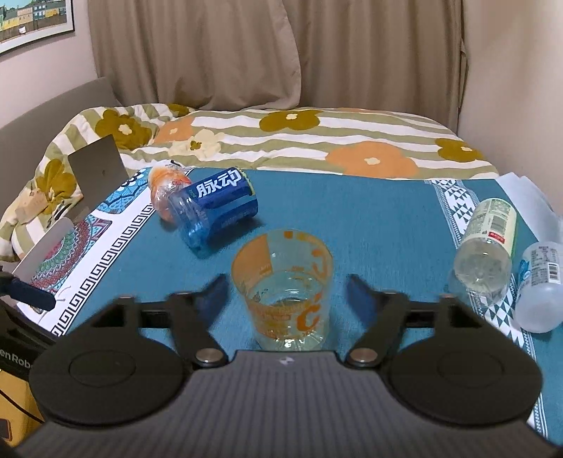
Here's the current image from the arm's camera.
(1) Need depth of pixel (x=200, y=26) from the camera. Answer in centimetres. No need to be exact. Digits only.
Solution: 113
(2) Need to know if pixel (x=385, y=228) is further from the camera than pixel (x=146, y=311). Answer yes or no.
Solution: yes
(3) Estimate the distance that separates pixel (x=200, y=26) and pixel (x=397, y=168). Answer in centimetres. No need to be exact. Digits only.
Solution: 130
(4) Which one's nearer, pixel (x=469, y=277) or pixel (x=450, y=137)?
Solution: pixel (x=469, y=277)
(5) Work out how far pixel (x=181, y=197) is from the camera's viewpoint. Answer in centimetres. No need to be exact. Digits only.
Solution: 25
